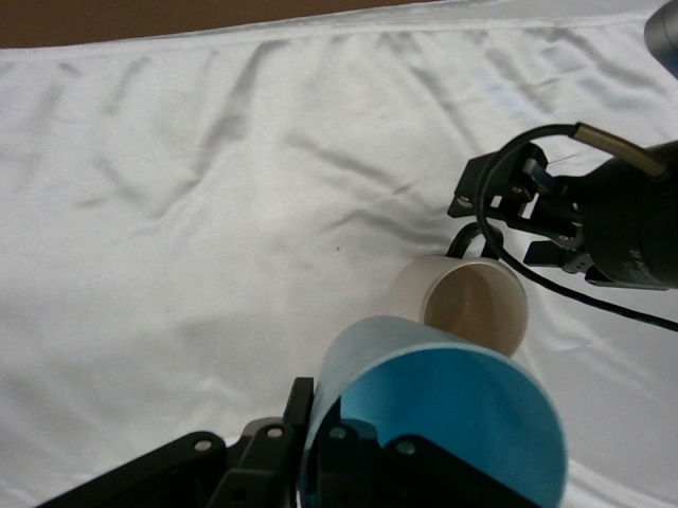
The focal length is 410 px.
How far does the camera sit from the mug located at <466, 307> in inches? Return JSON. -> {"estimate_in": 15.4}
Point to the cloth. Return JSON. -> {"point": [211, 213]}
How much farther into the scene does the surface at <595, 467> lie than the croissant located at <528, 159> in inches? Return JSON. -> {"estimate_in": null}
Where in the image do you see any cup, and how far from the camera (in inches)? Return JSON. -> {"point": [445, 422], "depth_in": 7.3}
